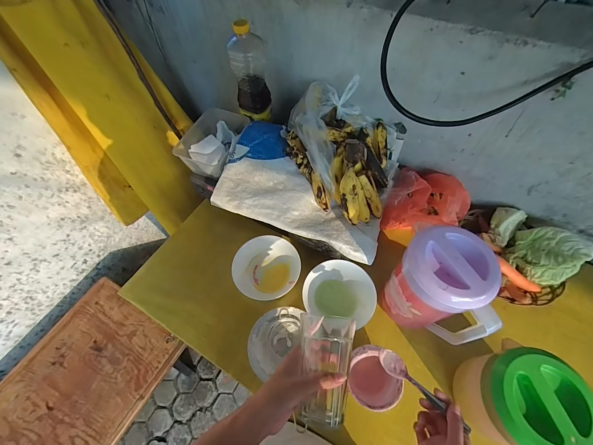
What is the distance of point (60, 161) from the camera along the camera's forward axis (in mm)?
716

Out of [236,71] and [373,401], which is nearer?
[373,401]

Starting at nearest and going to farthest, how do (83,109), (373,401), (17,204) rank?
(373,401) → (83,109) → (17,204)

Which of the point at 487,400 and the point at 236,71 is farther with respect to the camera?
the point at 236,71

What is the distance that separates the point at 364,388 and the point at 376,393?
0.02 meters

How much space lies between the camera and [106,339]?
2.611 ft

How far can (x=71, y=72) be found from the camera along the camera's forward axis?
561mm

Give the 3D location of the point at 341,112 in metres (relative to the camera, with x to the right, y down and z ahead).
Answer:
(0.090, -0.220, 0.547)

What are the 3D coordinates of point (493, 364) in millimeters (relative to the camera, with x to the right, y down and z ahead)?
(295, 211, 406)

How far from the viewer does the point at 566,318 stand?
21.50 inches

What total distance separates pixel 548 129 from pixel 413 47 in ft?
0.88

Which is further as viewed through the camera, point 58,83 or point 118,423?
point 118,423

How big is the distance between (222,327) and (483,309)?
1.544 feet

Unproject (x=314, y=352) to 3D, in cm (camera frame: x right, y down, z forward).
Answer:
(2.7, 19.9, 41.6)

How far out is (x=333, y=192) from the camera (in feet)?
1.80

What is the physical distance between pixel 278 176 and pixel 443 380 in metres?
0.51

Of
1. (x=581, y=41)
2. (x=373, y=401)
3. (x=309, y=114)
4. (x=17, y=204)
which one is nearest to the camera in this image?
(x=581, y=41)

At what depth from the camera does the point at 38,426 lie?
70.7 cm

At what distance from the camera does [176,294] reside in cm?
61.6

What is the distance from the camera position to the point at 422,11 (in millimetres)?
424

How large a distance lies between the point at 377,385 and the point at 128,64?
2.809 feet

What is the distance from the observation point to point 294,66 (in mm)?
626

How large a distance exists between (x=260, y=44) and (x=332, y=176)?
11.86 inches
